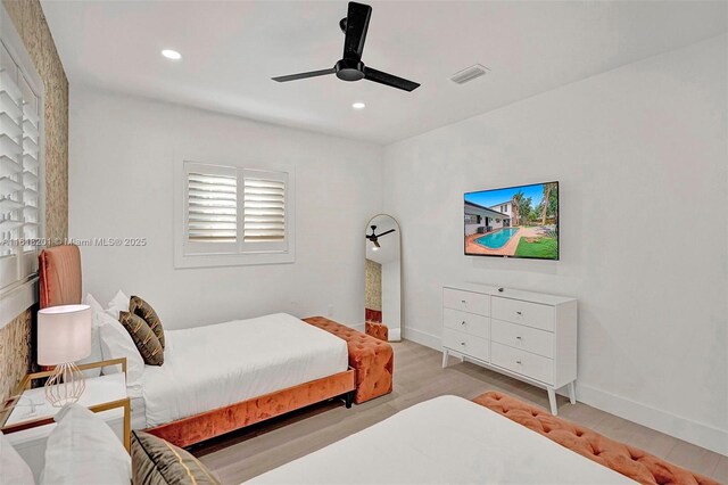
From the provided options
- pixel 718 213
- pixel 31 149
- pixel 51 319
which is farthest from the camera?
pixel 718 213

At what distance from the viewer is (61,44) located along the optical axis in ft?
8.26

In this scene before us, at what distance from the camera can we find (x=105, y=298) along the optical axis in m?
3.34

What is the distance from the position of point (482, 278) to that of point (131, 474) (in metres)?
3.49

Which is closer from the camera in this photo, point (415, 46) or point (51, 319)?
point (51, 319)

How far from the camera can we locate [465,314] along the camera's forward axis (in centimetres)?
364

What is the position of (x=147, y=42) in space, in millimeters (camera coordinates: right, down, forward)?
(-1494, -1376, 2482)

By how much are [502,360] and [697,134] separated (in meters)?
2.26

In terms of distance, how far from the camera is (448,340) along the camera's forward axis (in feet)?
12.6

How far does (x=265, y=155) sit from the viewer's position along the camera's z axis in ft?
13.9

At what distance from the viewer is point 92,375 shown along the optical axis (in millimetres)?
2123

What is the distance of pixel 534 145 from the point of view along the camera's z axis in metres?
3.45

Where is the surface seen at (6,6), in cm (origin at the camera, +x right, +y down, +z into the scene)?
(-149, -98, 150)

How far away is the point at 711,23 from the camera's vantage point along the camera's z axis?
2.24 meters

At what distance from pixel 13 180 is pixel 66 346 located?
0.80 metres

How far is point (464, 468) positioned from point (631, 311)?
233cm

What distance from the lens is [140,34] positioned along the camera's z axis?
7.82 feet

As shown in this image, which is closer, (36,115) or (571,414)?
(36,115)

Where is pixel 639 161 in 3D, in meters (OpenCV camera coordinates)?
(2.11, -0.62, 2.76)

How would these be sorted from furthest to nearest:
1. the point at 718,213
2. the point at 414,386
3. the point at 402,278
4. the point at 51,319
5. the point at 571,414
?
1. the point at 402,278
2. the point at 414,386
3. the point at 571,414
4. the point at 718,213
5. the point at 51,319

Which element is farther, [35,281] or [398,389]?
[398,389]

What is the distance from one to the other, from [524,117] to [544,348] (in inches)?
85.0

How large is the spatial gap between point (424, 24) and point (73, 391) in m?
2.83
